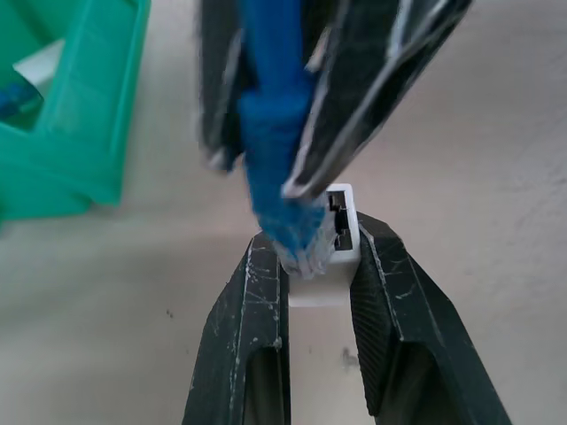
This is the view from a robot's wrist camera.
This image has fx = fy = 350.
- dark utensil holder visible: No
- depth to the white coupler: 76 mm
